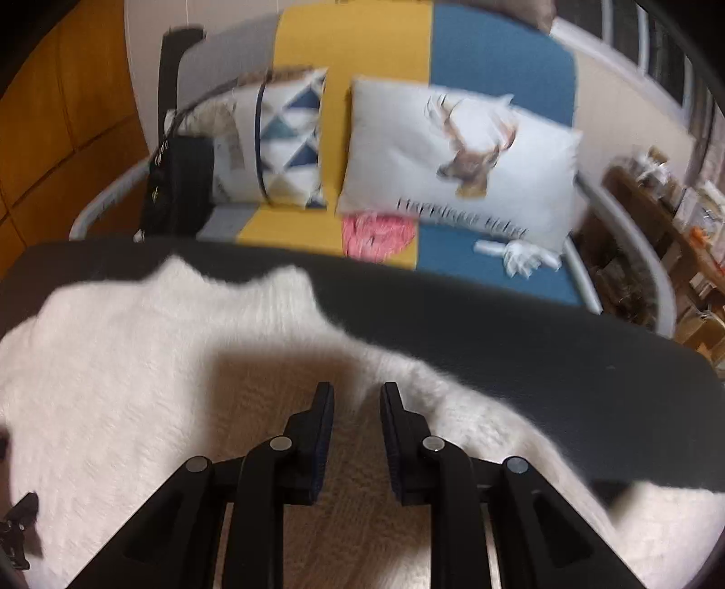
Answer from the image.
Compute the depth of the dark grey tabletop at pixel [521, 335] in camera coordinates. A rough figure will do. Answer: 16 cm.
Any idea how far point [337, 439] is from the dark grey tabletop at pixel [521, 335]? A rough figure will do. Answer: 13 cm.
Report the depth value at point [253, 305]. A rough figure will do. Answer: 16 cm.
